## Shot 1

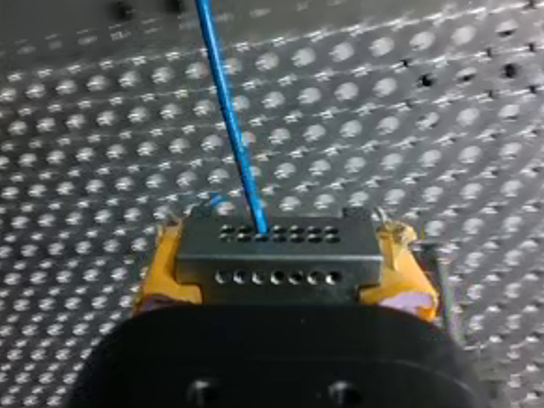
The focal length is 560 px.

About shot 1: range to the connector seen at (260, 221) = 12.5 cm
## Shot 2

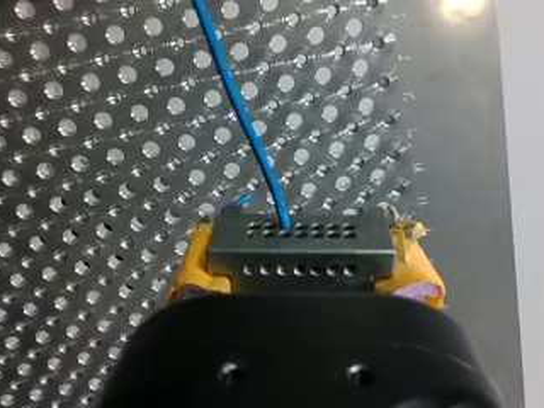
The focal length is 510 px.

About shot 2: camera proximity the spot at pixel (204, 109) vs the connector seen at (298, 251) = the connector seen at (298, 251)
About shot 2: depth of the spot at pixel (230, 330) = 8.2 cm
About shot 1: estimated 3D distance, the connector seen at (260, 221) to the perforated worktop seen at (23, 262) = 30.5 cm
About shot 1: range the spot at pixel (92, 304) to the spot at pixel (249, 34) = 20.8 cm
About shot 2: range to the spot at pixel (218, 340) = 8.0 cm
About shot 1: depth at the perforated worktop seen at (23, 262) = 37.9 cm
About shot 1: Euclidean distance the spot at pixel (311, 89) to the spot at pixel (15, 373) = 30.4 cm
